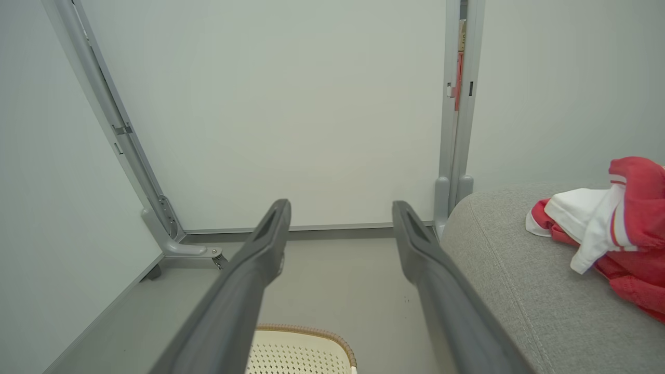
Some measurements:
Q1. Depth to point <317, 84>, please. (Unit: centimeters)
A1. 68.1 cm from the camera.

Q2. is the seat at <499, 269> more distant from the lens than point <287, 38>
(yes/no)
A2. No

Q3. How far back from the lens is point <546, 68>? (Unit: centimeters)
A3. I'd say 59.3 cm.

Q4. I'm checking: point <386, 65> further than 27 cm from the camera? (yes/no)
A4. Yes

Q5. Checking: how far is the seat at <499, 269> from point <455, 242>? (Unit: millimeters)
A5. That's roughly 115 mm.

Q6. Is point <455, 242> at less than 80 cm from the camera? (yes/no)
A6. Yes

